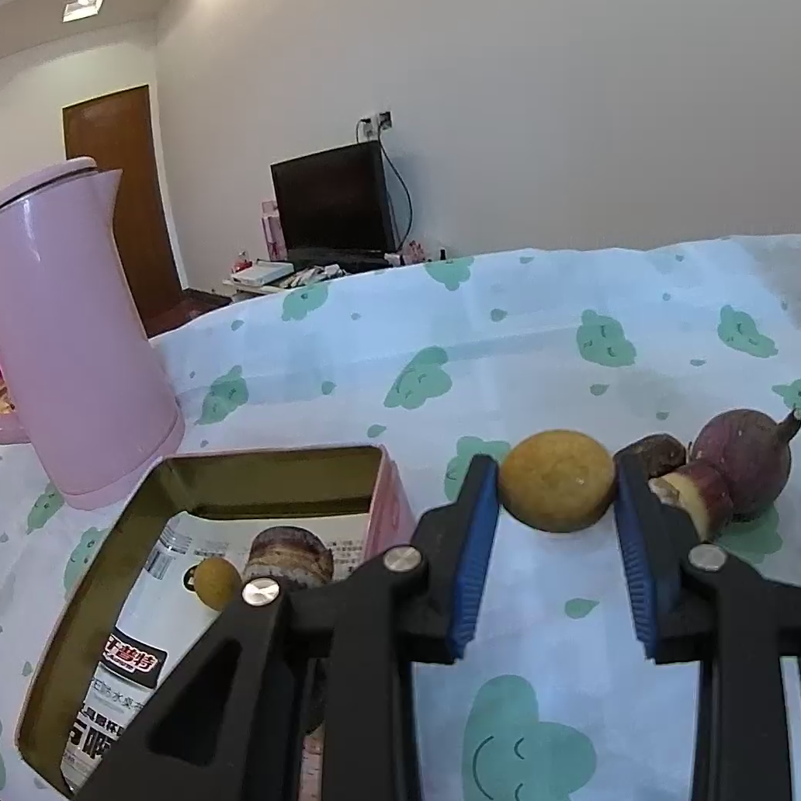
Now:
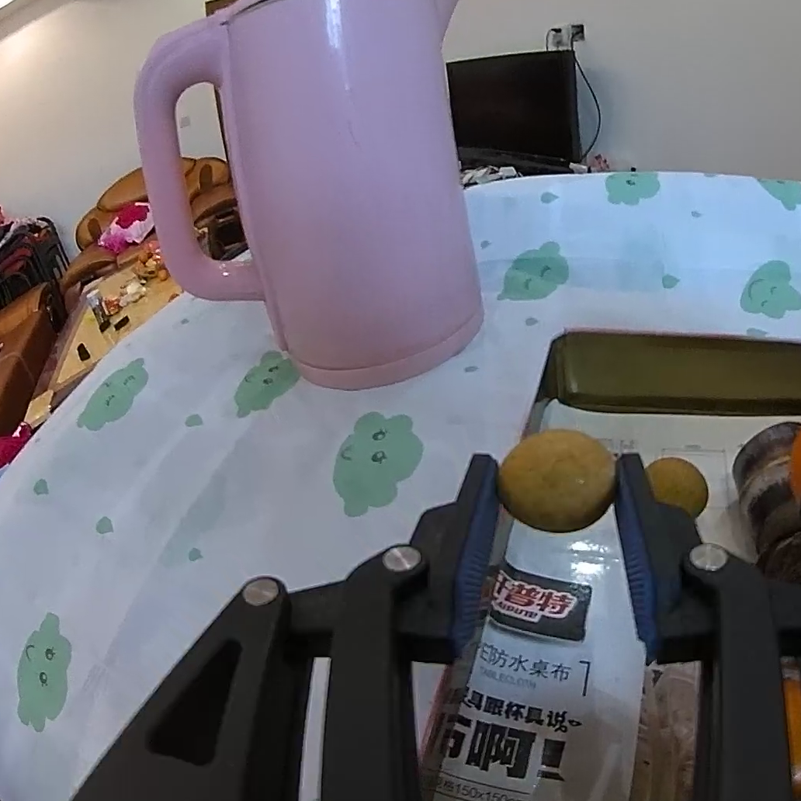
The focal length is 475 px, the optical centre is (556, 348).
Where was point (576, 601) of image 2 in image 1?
[156, 662]
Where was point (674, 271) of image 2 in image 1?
[331, 376]
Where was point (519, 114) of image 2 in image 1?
[337, 210]
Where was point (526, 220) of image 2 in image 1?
[219, 347]
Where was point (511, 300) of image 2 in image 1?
[200, 425]
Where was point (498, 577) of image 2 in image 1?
[110, 639]
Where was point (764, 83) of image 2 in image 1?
[558, 143]
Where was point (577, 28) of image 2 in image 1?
[385, 116]
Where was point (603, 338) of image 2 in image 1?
[187, 461]
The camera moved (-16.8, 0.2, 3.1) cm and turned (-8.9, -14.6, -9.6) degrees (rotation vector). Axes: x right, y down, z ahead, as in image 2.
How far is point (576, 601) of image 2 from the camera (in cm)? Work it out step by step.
Same point in image 1: (156, 662)
Lens distortion: too large to triangulate
Estimated depth ≈ 14.7 cm
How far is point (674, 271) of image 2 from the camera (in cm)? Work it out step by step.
Same point in image 1: (331, 376)
Lens distortion: too large to triangulate
Estimated depth ≈ 34.4 cm
